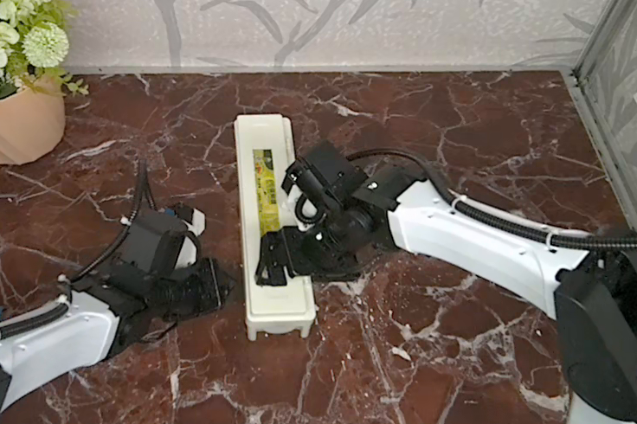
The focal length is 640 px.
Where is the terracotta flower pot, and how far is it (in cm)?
(27, 125), 97.0 cm
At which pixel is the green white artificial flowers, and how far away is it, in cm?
(3, 36), 88.0 cm
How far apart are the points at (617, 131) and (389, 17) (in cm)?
47.3
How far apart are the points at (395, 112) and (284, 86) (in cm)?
21.4
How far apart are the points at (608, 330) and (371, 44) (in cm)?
82.4
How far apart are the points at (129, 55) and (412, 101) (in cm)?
55.2
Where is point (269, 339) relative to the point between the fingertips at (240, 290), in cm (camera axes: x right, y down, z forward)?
4.1, 7.4, 1.6
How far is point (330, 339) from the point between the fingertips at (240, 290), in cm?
14.7
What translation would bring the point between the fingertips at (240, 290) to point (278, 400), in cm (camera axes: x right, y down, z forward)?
5.2, 13.6, -4.0
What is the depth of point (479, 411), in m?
0.84
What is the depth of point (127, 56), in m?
1.25
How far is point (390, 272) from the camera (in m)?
0.97
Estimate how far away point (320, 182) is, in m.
0.72
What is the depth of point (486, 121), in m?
1.17
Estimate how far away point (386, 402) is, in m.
0.84
